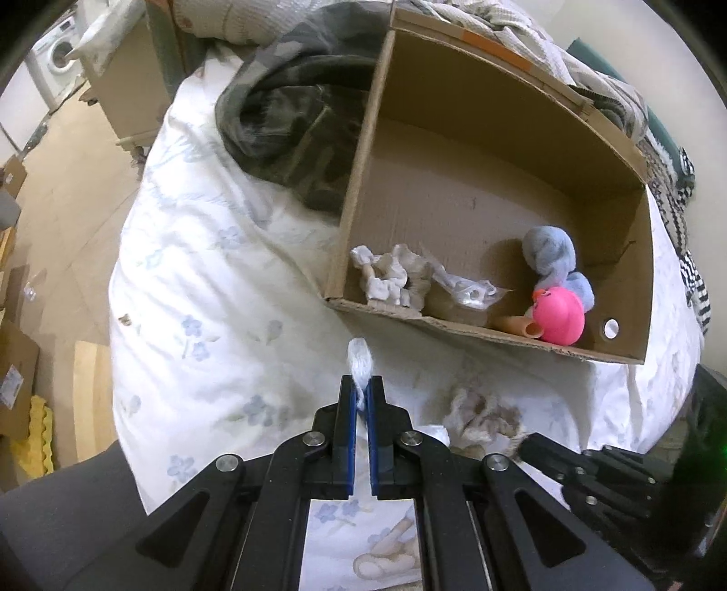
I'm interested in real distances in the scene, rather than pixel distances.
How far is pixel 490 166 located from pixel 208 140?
280mm

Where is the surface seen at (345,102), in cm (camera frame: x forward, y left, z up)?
(19.7, 1.3, 18.0)

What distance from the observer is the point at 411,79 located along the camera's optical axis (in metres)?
0.155

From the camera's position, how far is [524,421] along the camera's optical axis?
8.23 inches

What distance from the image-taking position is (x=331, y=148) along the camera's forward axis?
19.6 centimetres

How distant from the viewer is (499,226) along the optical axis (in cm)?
22.8

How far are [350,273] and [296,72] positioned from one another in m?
0.195

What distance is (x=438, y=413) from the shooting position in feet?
0.637

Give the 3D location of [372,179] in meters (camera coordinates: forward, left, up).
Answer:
(0.213, -0.010, 0.107)

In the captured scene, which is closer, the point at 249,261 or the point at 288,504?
the point at 288,504

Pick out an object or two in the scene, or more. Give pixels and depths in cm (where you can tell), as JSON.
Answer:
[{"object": "clear packet", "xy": [468, 288]}, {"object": "pink toy", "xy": [558, 316], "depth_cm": 16.7}, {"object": "white floral quilt", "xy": [204, 291], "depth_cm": 18.0}, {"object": "white fluffy scrunchie", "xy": [359, 360], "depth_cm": 12.2}, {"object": "dark camouflage garment", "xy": [295, 127], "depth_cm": 18.2}, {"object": "open cardboard box", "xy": [500, 191], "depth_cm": 22.9}]

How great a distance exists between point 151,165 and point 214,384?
24.0 centimetres

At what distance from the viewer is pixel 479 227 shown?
8.86 inches

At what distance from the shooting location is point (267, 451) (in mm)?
165

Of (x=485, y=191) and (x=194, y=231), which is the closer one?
(x=194, y=231)

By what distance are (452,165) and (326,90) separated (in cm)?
13.3

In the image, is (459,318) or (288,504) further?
(459,318)

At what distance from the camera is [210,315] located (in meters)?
0.178
